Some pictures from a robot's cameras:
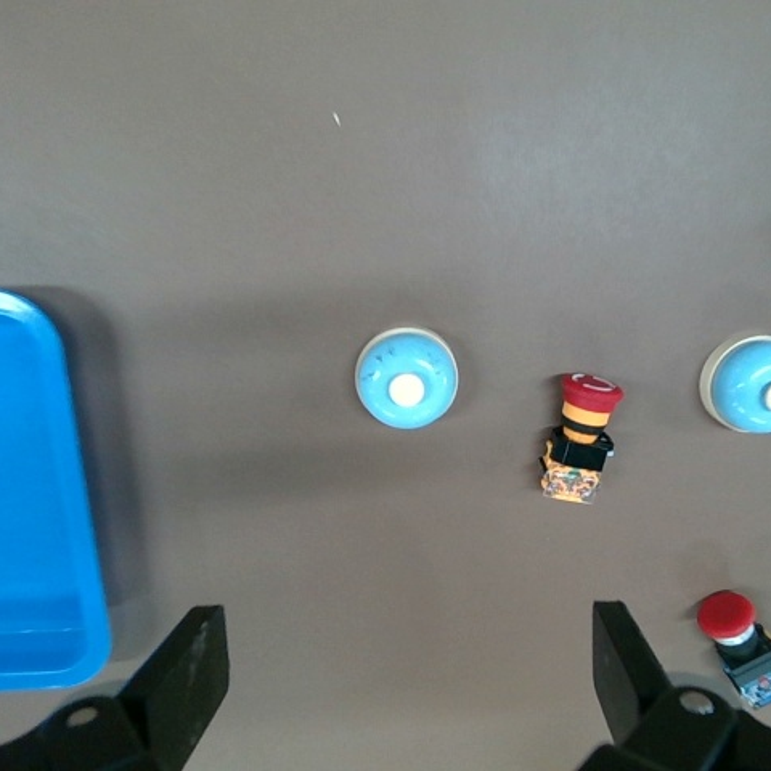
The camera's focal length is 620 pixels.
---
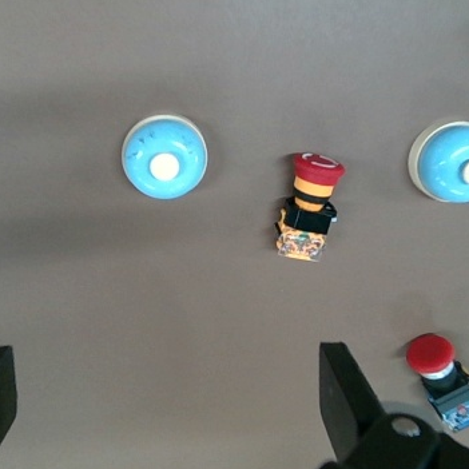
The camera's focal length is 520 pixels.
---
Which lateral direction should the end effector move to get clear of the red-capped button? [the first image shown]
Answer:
Left.
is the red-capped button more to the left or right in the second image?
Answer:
Right.
